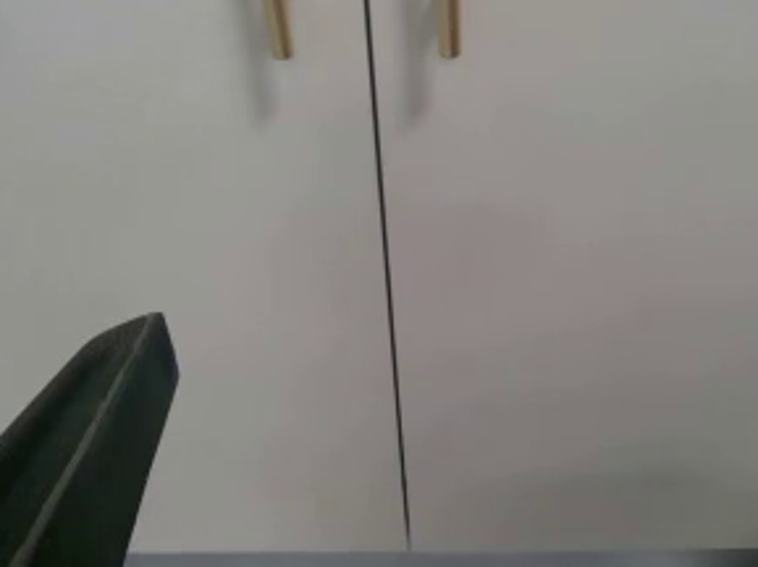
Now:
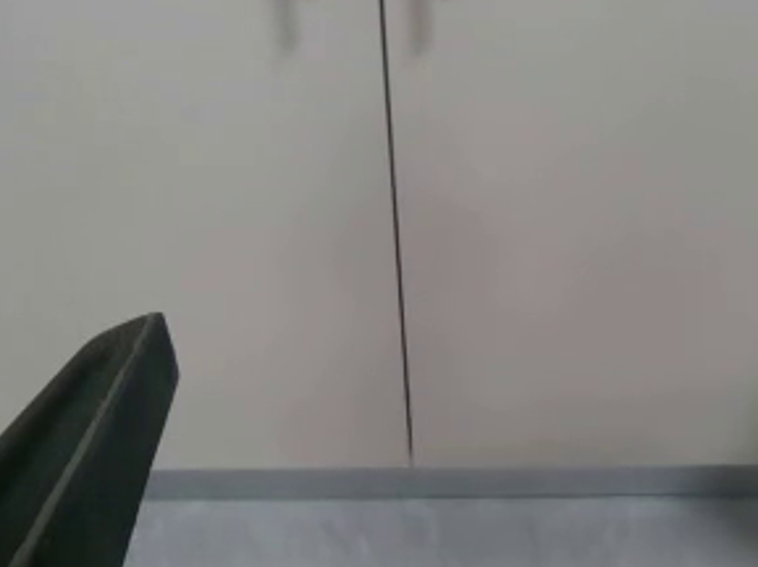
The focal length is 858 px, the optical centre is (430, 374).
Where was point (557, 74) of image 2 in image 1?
[576, 145]
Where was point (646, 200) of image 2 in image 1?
[675, 280]
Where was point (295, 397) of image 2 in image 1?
[279, 483]
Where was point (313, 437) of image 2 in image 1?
[300, 522]
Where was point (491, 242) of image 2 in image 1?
[499, 324]
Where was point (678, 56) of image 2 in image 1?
[717, 125]
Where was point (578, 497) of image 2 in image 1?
out of view
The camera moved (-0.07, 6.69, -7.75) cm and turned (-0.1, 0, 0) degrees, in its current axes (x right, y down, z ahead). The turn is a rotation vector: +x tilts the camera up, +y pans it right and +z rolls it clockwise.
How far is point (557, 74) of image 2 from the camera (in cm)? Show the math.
Same point in image 1: (576, 145)
Lens distortion: small
Corrected for the turn = (576, 145) rotated by (0.1, 0, 0) degrees = (576, 143)
Shift in y = 143 - 74 = 69 px
Pixels from centre = 143 - 374 = -231 px
Depth = (focal length × move down - pixels from centre × move ahead) / shift = (858 × 6.69 - (-231) × (-7.75)) / 69 = (5740.02 - 1790.25) / 69 = 3949.77 / 69 = 57.2 cm
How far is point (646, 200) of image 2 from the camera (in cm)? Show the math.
Same point in image 1: (675, 280)
Lens distortion: small
Corrected for the turn = (675, 280) rotated by (0.1, 0, 0) degrees = (675, 278)
Shift in y = 278 - 200 = 78 px
Pixels from centre = 278 - 374 = -96 px
Depth = (focal length × move down - pixels from centre × move ahead) / shift = (858 × 6.69 - (-96) × (-7.75)) / 78 = (5740.02 - 744) / 78 = 4996.02 / 78 = 64.1 cm
